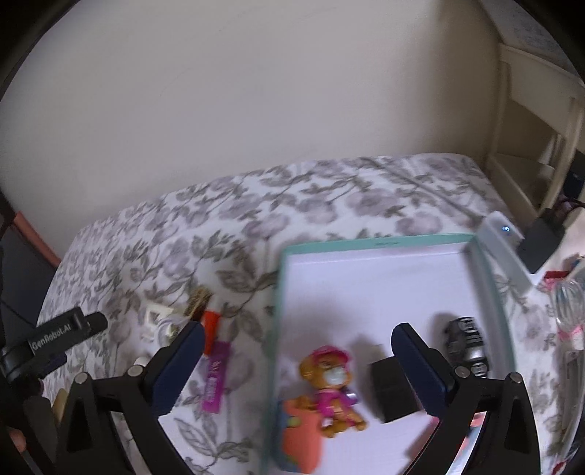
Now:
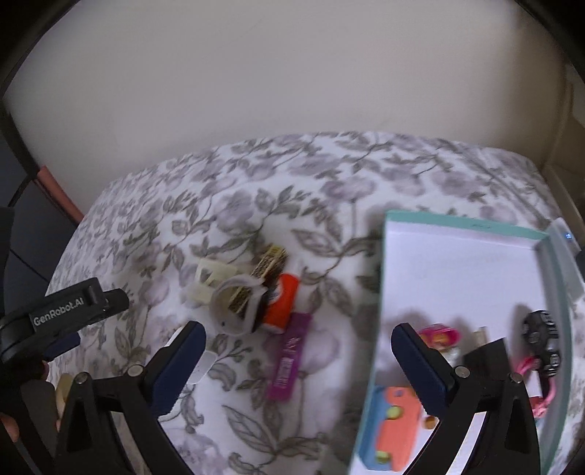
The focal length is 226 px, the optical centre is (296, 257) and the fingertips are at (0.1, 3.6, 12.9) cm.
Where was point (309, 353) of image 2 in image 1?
[230, 373]
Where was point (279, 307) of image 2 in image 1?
[206, 337]
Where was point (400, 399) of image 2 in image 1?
[297, 411]
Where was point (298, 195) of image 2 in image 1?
[223, 239]
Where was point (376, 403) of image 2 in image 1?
[278, 413]
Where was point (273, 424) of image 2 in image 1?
[210, 432]
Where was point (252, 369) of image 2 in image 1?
[191, 388]
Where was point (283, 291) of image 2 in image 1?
[206, 325]
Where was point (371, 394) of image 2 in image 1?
[275, 406]
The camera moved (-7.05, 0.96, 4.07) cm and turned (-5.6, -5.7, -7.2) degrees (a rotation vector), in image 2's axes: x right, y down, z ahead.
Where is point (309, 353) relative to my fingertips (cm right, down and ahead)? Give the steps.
Match in image 1: (230, 373)
Lens distortion: too large to triangulate
Depth ≈ 17.8 cm
Right of the camera ≈ 1.1 cm
Down from the camera ≈ 8.0 cm
Offset = (right, down, depth) - fingertips = (1.1, 8.0, 17.8) - (0.1, 3.6, 12.9) = (1.0, 4.4, 4.9) cm
Between the fingers? no
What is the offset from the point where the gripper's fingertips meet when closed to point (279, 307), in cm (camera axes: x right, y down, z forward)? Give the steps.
Match in image 1: (206, 337)
Lens distortion: too large to triangulate
Depth ≈ 18.4 cm
Right of the camera = (x - centre x) · depth / focal length = (279 - 296) · 18.4 / 226 = -1.4 cm
Down from the camera = (y - centre y) · depth / focal length = (307 - 257) · 18.4 / 226 = 4.1 cm
Offset = (right, down, depth) - fingertips = (-1.4, 4.1, 18.4) - (0.1, 3.6, 12.9) = (-1.5, 0.5, 5.5) cm
Between the fingers? no
